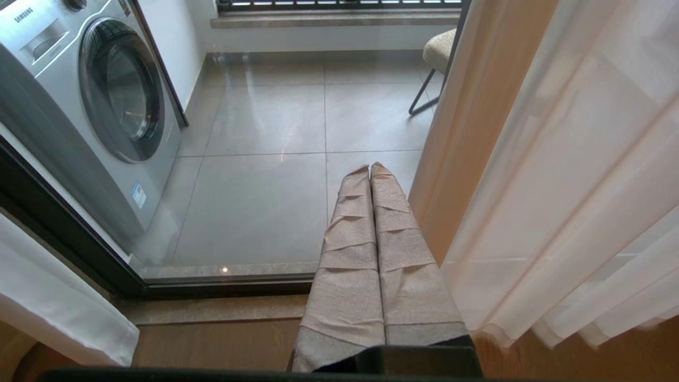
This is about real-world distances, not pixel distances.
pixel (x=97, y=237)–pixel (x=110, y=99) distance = 42.5 cm
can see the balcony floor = Yep
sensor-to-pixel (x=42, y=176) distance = 72.7 cm
